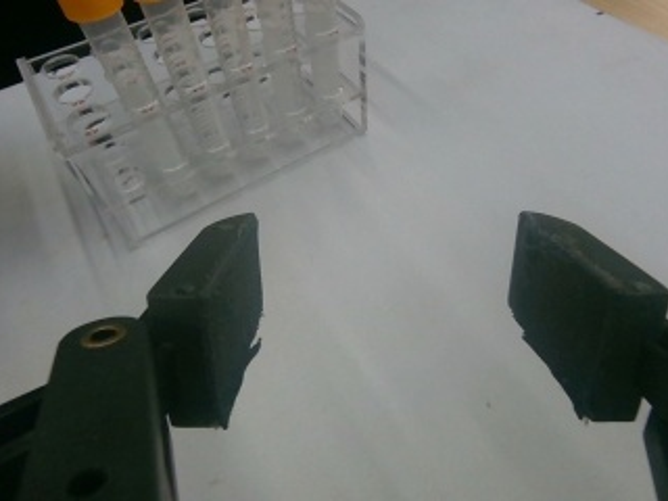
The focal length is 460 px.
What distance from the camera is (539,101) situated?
28.7 centimetres

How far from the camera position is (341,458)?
6.94 inches

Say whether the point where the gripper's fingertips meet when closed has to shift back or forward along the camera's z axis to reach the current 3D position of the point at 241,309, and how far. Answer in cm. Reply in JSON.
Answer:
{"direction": "back", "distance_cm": 2.3}

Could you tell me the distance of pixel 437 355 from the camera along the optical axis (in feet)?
0.645

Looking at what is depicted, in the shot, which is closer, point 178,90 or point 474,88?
point 178,90

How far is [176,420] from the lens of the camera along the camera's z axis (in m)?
0.078

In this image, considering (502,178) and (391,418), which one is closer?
(391,418)

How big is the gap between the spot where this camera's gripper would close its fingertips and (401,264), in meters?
0.116

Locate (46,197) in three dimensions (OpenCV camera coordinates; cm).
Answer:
(-16.9, -3.1, 27.4)

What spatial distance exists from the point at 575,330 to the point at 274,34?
0.197 m

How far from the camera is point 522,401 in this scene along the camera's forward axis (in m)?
0.182

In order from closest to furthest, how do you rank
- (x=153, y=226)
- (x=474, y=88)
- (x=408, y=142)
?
(x=153, y=226), (x=408, y=142), (x=474, y=88)

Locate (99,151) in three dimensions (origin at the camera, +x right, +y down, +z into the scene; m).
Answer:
(-0.102, -0.043, 0.202)

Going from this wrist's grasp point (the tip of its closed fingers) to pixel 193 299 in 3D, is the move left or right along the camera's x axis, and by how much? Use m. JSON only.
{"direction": "left", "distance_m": 0.036}

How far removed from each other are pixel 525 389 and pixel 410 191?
0.120m

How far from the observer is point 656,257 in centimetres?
21.4

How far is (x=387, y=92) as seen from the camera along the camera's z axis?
305 millimetres

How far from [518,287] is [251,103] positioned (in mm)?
178

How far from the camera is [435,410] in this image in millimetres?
184

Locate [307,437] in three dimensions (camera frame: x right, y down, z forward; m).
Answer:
(-0.010, 0.075, 0.182)

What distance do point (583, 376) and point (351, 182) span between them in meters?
0.196

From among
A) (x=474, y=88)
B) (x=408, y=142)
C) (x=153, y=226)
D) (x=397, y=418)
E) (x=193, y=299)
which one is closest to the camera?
(x=193, y=299)

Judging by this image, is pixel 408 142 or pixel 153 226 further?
pixel 408 142

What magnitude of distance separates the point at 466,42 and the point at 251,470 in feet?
1.028

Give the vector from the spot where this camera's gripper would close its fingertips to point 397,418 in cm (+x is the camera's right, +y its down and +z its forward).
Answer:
(1.2, 6.2, 7.1)

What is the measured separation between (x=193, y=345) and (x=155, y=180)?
0.590ft

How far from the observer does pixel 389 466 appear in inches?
6.81
